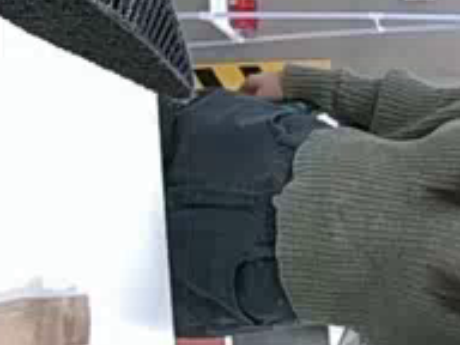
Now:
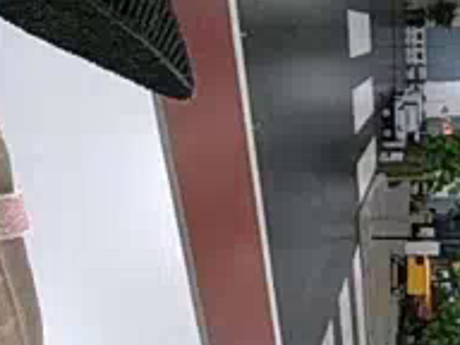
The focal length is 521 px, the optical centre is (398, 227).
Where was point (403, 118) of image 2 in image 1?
hidden
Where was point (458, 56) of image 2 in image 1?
hidden
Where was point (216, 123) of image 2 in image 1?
hidden
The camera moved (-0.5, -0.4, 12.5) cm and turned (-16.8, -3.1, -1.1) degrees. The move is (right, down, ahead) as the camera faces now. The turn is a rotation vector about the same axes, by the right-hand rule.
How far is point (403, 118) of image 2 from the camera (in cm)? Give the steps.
Match in image 1: hidden, so can't triangulate
Depth by eye ≈ 941.1 cm
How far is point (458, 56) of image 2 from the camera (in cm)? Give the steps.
Match in image 1: hidden, so can't triangulate
Depth by eye ≈ 1441.9 cm
